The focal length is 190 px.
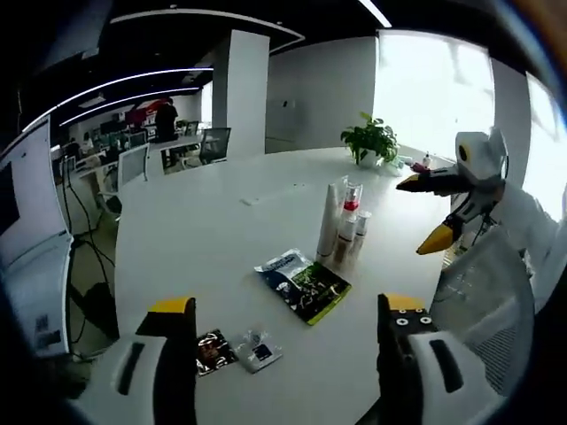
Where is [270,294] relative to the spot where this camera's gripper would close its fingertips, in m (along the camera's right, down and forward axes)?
(-0.026, 0.095, 0.185)

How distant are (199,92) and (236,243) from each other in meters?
6.461

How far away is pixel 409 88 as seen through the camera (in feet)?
5.510

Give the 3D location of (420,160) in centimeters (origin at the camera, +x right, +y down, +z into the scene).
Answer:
(173.4, -67.6, 191.0)

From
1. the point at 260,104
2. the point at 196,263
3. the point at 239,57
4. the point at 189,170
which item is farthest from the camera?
the point at 260,104

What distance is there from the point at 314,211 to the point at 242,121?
2.662 metres

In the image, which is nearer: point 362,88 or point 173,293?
point 173,293

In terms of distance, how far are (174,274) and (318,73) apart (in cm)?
338.5

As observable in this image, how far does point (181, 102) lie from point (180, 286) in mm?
6325

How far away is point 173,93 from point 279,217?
6344 mm

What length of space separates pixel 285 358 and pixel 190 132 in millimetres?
4017

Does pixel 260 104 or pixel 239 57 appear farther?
pixel 260 104

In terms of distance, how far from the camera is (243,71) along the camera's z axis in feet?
7.349

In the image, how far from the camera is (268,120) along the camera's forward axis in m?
3.583

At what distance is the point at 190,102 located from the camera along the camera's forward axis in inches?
183.08

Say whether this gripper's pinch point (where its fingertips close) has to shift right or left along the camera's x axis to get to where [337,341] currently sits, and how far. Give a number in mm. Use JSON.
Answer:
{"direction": "right", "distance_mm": 81}

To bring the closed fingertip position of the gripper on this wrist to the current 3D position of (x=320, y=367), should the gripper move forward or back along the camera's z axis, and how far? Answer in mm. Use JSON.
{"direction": "forward", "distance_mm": 68}

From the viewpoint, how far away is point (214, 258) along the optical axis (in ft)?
1.236

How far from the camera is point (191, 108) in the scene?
15.725 ft

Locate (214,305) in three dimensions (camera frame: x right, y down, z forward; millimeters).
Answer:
(-124, 160, 276)

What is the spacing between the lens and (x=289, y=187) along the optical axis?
744mm

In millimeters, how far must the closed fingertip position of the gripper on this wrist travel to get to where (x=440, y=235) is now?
185

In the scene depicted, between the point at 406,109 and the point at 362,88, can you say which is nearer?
the point at 406,109

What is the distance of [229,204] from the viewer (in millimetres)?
599

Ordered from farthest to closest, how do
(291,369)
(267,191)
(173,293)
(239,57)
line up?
1. (239,57)
2. (267,191)
3. (173,293)
4. (291,369)

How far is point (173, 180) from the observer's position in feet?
2.612

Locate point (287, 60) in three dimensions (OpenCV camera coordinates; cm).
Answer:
(0.9, -300.6, 279.4)
